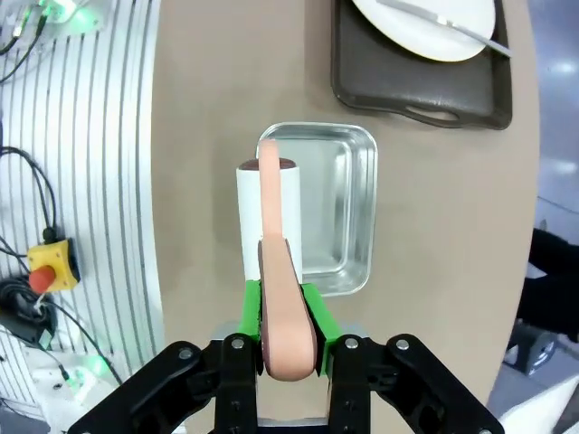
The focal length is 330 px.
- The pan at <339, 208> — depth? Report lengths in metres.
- 0.387 m
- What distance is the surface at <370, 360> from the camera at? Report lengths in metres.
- 0.102 m
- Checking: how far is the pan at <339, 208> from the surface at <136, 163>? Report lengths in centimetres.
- 32.7 cm
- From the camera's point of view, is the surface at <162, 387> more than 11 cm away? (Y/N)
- N
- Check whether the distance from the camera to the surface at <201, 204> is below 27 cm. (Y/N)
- N
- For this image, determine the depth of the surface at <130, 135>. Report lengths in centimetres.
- 46.8 cm
